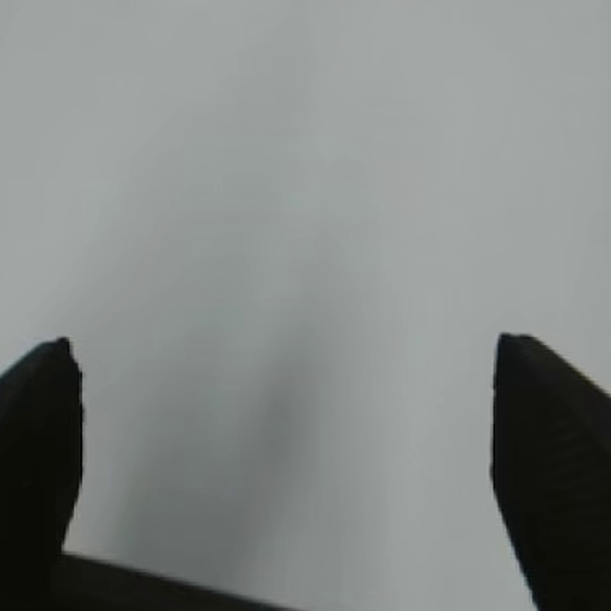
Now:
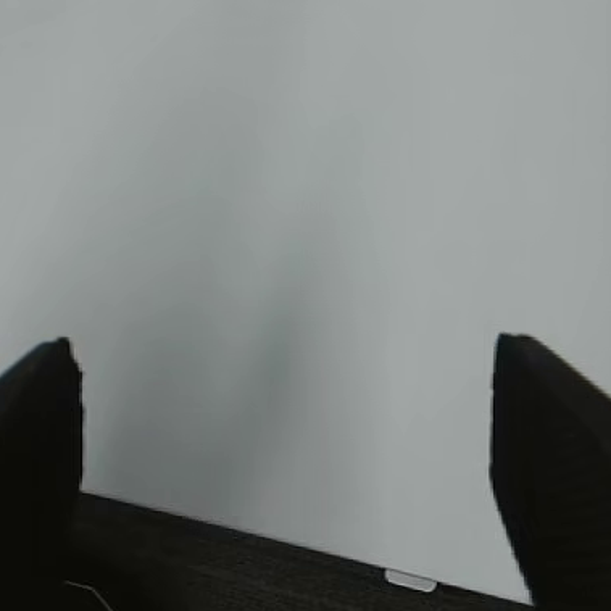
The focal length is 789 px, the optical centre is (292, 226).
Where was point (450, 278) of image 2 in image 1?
[471, 377]
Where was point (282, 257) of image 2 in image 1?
[308, 356]
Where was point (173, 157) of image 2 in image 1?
[203, 259]
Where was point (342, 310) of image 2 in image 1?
[366, 409]
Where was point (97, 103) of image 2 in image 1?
[132, 209]
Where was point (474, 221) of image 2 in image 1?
[494, 321]
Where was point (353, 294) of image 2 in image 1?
[377, 393]
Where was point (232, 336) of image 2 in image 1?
[259, 435]
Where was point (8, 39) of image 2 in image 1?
[50, 149]
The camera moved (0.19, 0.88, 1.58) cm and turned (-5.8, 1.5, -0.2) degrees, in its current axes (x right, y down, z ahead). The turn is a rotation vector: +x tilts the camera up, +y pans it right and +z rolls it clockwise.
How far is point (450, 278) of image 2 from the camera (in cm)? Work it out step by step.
Same point in image 1: (471, 377)
Lens distortion: small
Corrected for the turn = (471, 377) rotated by (5.8, -1.5, 0.2) degrees = (447, 295)
Parallax in y = 295 - 278 = 17 px
Pixels from centre = 295 - 226 = 69 px
Depth = (focal length * move down - pixels from centre * move ahead) / parallax = (789 * 0.88 - 69 * 1.58) / 17 = (694.32 - 109.02) / 17 = 585.3 / 17 = 34.4 cm
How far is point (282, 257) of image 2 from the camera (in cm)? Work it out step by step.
Same point in image 1: (308, 356)
Lens distortion: small
Corrected for the turn = (308, 356) rotated by (5.8, -1.5, 0.2) degrees = (287, 275)
Parallax in y = 275 - 257 = 18 px
Pixels from centre = 275 - 226 = 49 px
Depth = (focal length * move down - pixels from centre * move ahead) / parallax = (789 * 0.88 - 49 * 1.58) / 18 = (694.32 - 77.42) / 18 = 616.9 / 18 = 34.3 cm
